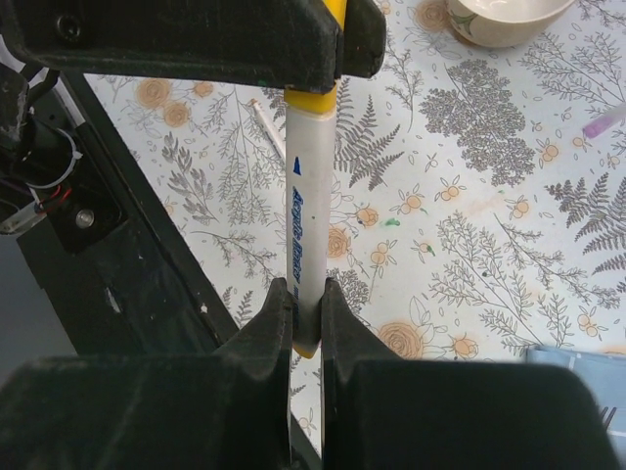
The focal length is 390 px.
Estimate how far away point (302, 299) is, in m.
0.12
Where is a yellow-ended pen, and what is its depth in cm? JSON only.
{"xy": [311, 113], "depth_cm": 8.8}
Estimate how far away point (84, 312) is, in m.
0.37
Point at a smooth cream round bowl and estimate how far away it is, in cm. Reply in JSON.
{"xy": [492, 23], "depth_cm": 31.1}
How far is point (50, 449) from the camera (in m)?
0.03
